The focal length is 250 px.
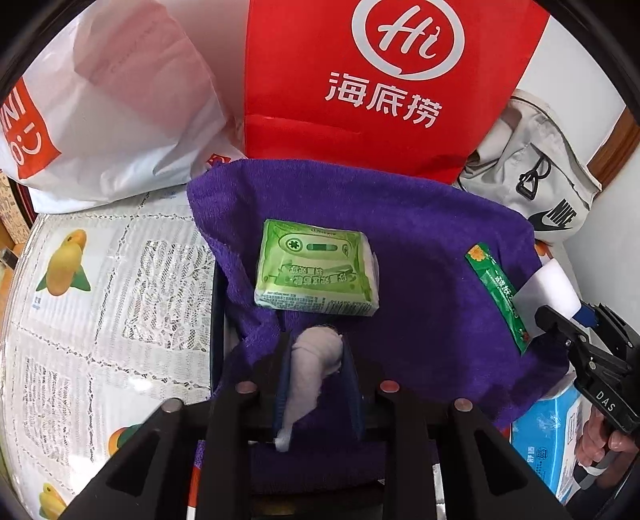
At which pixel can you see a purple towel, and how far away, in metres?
(419, 256), 0.194 metres

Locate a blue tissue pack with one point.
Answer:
[547, 436]

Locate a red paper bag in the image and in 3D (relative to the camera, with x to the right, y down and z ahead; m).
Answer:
(379, 80), at (0.048, -0.149, 0.136)

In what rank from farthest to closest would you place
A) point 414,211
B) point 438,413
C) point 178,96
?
point 414,211, point 178,96, point 438,413

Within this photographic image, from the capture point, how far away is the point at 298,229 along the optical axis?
0.479 feet

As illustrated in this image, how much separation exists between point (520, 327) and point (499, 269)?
6.4 cm

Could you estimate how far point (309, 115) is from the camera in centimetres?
17.0

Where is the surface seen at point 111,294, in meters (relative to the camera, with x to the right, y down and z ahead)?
(-0.149, 0.012, 0.133)

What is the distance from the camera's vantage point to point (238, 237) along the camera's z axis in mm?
137

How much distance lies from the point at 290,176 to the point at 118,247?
5.88 inches

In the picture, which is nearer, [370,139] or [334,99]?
[334,99]

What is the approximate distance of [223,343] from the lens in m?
0.119

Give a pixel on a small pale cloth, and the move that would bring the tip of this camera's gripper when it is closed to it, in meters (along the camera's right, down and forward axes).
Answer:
(312, 376), offset (-0.001, 0.007, -0.033)

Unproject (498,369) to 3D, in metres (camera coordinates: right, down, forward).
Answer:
(0.161, 0.081, 0.162)

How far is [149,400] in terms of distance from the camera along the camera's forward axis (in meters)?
0.112

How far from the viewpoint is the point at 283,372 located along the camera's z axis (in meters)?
0.083

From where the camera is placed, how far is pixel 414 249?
0.646ft

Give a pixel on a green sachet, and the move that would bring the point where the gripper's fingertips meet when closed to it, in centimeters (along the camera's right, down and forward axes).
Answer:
(497, 294), offset (17.7, -1.9, 6.1)

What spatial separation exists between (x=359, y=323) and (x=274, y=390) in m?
0.095

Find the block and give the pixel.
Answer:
(549, 292)

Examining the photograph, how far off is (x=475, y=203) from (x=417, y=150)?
0.086 meters

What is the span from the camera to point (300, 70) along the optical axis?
0.437ft

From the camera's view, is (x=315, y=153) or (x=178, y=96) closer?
(x=178, y=96)
